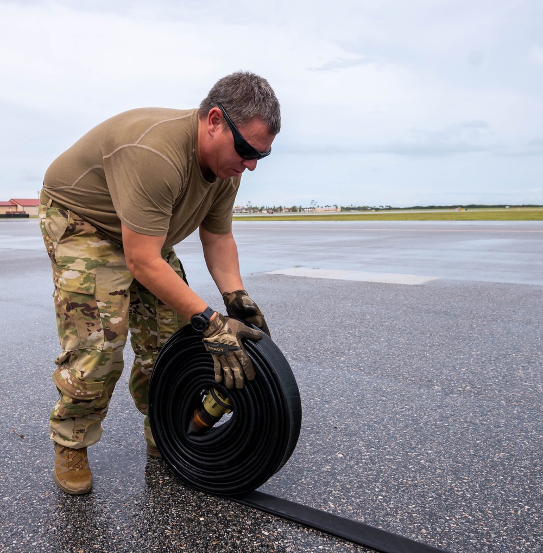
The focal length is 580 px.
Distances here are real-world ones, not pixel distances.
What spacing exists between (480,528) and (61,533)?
1.57 metres

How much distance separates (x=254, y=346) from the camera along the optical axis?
89.0 inches

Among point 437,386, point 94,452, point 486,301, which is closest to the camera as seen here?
point 94,452

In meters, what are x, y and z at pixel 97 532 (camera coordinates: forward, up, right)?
(2.17, -0.96, -0.65)

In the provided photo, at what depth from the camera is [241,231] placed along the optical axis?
21.9 meters

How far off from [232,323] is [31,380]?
226cm

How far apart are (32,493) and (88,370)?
0.59 metres

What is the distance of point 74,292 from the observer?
7.86 feet

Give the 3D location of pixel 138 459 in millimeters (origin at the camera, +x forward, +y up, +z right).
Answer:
(2777, -879, -637)

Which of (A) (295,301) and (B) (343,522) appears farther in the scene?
(A) (295,301)

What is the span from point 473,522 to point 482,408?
4.01ft

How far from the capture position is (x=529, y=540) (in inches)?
82.7

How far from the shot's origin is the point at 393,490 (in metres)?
2.45

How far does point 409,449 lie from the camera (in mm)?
2834

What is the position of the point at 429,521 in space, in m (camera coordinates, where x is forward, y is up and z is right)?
(2.23, -0.94, 0.61)

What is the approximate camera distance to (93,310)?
95.5 inches

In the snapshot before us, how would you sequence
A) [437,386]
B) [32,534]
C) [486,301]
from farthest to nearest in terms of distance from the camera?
1. [486,301]
2. [437,386]
3. [32,534]

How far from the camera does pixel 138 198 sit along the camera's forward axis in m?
2.13

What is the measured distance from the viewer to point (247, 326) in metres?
2.27

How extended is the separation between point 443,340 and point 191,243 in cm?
1244

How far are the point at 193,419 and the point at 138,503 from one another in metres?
0.42

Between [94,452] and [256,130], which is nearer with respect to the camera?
[256,130]
